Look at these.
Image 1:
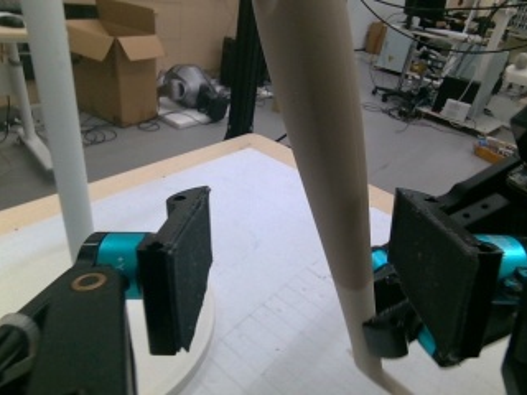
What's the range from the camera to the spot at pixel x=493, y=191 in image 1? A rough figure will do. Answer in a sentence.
The spot at pixel x=493, y=191 in image 1 lies at roughly 0.17 metres from the camera.

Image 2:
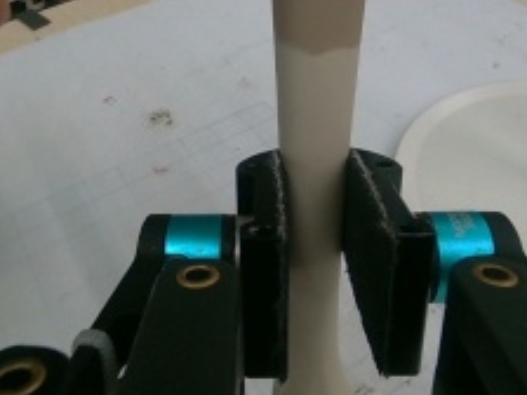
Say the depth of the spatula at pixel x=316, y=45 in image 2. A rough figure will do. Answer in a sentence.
Along the camera's viewing axis, the spatula at pixel x=316, y=45 in image 2 is 0.08 metres out.

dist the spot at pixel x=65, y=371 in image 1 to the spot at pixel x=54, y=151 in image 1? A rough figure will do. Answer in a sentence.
Going straight from the spot at pixel x=65, y=371 in image 1 to the spot at pixel x=54, y=151 in image 1 covers 0.21 metres.

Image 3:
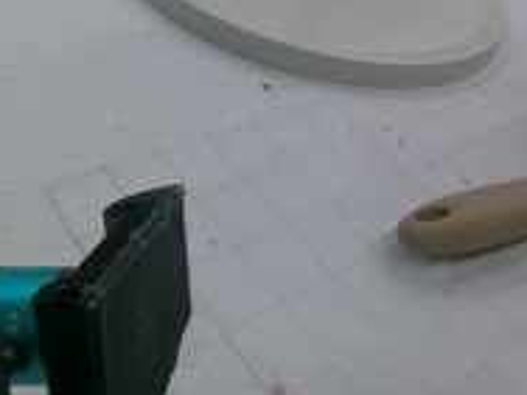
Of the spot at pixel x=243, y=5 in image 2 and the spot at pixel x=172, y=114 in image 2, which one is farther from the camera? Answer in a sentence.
Checking the spot at pixel x=172, y=114 in image 2 against the spot at pixel x=243, y=5 in image 2, the farther from the camera turns out to be the spot at pixel x=243, y=5 in image 2.

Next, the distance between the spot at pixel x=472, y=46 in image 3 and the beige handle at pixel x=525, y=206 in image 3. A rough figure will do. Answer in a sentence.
From the spot at pixel x=472, y=46 in image 3 to the beige handle at pixel x=525, y=206 in image 3 it is 0.12 metres.

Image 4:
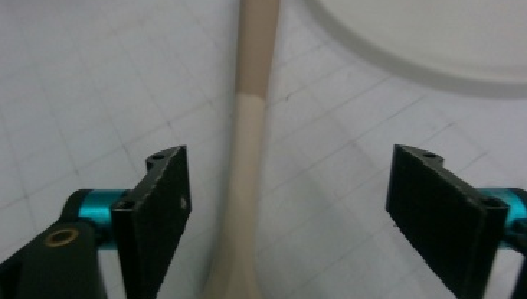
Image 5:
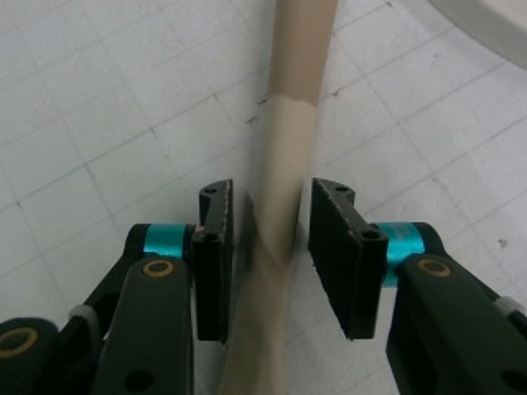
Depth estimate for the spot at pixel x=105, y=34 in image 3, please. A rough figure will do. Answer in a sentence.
The spot at pixel x=105, y=34 in image 3 lies at roughly 0.26 metres from the camera.

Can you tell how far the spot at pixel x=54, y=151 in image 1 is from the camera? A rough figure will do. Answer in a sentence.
Measured from the camera, the spot at pixel x=54, y=151 in image 1 is 0.22 metres away.

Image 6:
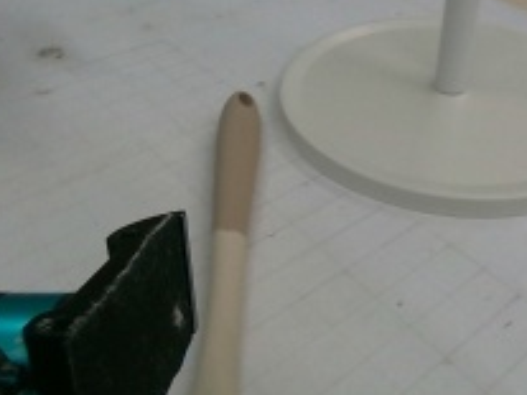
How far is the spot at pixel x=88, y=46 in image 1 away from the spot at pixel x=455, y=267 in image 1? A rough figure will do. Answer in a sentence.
The distance separating the spot at pixel x=88, y=46 in image 1 and the spot at pixel x=455, y=267 in image 1 is roughly 2.24 metres.

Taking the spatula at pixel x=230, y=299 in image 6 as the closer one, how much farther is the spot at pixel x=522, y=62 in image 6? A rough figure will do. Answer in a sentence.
Subtracting the depth of the spatula at pixel x=230, y=299 in image 6 from that of the spot at pixel x=522, y=62 in image 6 gives 0.12 metres.

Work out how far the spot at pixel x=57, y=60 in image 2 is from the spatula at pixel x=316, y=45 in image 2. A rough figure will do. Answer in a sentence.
The real-world distance between the spot at pixel x=57, y=60 in image 2 and the spatula at pixel x=316, y=45 in image 2 is approximately 0.42 metres.

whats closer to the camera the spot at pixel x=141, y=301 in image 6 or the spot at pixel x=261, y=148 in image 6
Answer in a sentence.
Of the spot at pixel x=141, y=301 in image 6 and the spot at pixel x=261, y=148 in image 6, nearest the camera position is the spot at pixel x=141, y=301 in image 6.

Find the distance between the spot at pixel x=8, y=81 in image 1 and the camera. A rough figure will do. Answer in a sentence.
Seen from the camera, the spot at pixel x=8, y=81 in image 1 lies at a depth of 1.59 metres.

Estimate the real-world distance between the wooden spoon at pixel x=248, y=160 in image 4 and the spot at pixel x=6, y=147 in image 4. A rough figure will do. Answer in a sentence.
Taking depth into account, the wooden spoon at pixel x=248, y=160 in image 4 and the spot at pixel x=6, y=147 in image 4 are 0.12 metres apart.

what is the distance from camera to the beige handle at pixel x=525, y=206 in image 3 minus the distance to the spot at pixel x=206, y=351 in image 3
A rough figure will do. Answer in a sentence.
The additional distance from the camera to the beige handle at pixel x=525, y=206 in image 3, beyond the spot at pixel x=206, y=351 in image 3, is 0.04 metres.

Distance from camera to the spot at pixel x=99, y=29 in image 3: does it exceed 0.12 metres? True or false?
True.

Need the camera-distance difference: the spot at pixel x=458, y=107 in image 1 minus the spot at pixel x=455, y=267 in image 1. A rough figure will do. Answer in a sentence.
From the camera, the spot at pixel x=458, y=107 in image 1 is more distant than the spot at pixel x=455, y=267 in image 1 by 2.95 metres.

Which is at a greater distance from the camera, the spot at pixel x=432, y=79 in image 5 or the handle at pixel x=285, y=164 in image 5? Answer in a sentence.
Of the spot at pixel x=432, y=79 in image 5 and the handle at pixel x=285, y=164 in image 5, the one farther from the camera is the spot at pixel x=432, y=79 in image 5.

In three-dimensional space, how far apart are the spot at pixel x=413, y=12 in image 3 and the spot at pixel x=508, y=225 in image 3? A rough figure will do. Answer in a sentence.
Between the spot at pixel x=413, y=12 in image 3 and the spot at pixel x=508, y=225 in image 3, the distance is 0.15 metres.

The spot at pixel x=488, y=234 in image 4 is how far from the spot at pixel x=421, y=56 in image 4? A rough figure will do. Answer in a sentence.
The Euclidean distance from the spot at pixel x=421, y=56 in image 4 to the spot at pixel x=488, y=234 in image 4 measures 0.12 metres.

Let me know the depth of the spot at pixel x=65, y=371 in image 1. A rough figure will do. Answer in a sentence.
The spot at pixel x=65, y=371 in image 1 sits 0.05 metres from the camera.

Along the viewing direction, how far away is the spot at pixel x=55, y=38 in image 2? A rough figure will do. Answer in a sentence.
The distance between the camera and the spot at pixel x=55, y=38 in image 2 comes out to 0.47 metres.

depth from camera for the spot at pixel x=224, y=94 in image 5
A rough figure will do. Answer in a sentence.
The spot at pixel x=224, y=94 in image 5 is at a depth of 0.12 metres.

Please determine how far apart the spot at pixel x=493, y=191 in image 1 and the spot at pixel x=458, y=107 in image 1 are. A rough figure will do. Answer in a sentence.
From the spot at pixel x=493, y=191 in image 1 to the spot at pixel x=458, y=107 in image 1 it is 3.34 metres.

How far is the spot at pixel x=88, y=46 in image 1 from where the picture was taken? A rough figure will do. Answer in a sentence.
From where the picture was taken, the spot at pixel x=88, y=46 in image 1 is about 1.91 metres away.

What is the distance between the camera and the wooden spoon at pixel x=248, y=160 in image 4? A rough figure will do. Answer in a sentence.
The range from the camera to the wooden spoon at pixel x=248, y=160 in image 4 is 0.14 metres.

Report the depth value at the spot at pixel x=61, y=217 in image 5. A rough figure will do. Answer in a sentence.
The spot at pixel x=61, y=217 in image 5 is at a depth of 0.11 metres.

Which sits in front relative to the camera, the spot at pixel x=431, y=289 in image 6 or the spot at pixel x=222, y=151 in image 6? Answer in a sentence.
Looking at the spot at pixel x=431, y=289 in image 6 and the spot at pixel x=222, y=151 in image 6, what sits nearer the lens is the spot at pixel x=431, y=289 in image 6.

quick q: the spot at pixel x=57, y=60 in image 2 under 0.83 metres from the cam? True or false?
True.

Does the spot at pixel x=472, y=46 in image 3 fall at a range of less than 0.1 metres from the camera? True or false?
False.

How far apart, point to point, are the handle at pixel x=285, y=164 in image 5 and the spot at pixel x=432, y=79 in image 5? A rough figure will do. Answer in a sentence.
The direct distance between the handle at pixel x=285, y=164 in image 5 and the spot at pixel x=432, y=79 in image 5 works out to 0.07 metres.

